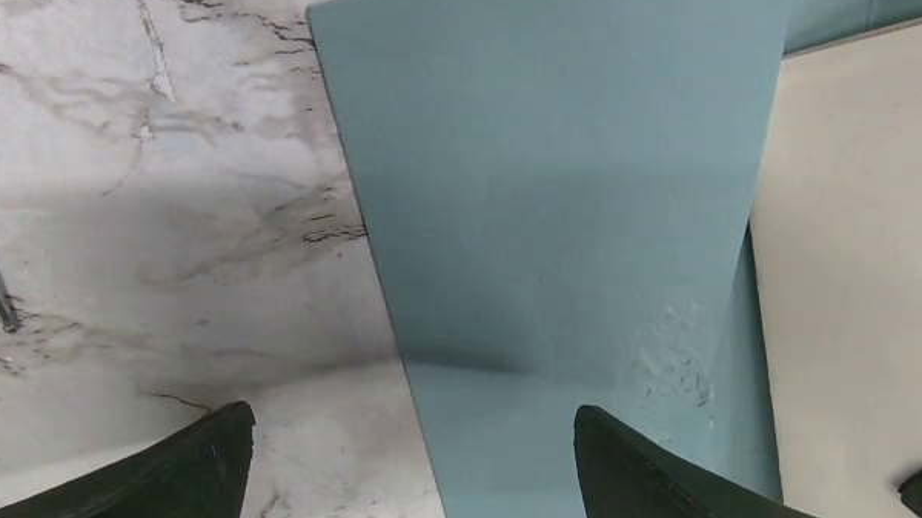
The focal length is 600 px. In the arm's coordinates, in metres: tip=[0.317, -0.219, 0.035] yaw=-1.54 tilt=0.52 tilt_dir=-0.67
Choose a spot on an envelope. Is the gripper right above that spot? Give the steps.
Envelope: pixel (558, 197)
Going straight down, the gripper lands at: (389, 377)
Offset right in the picture ≈ 0.043 m
Offset up in the picture ≈ 0.048 m
Picture right, in the arm's axes = (cos(yaw), sin(yaw)) = (cos(-1.54), sin(-1.54)) = (0.031, -1.000)
Picture up, in the arm's axes = (-sin(yaw), cos(yaw)) = (1.000, 0.031)
Move = offset right × picture right + offset up × picture up = 0.043 × (0.031, -1.000) + 0.048 × (1.000, 0.031) = (0.049, -0.042) m
Target = tip + move = (0.317, -0.219) + (0.049, -0.042) = (0.366, -0.261) m
Length of the move = √(0.049² + (-0.042)²) = 0.065 m
Lined up (within 0.02 m)? 0.065 ≥ 0.02, so no
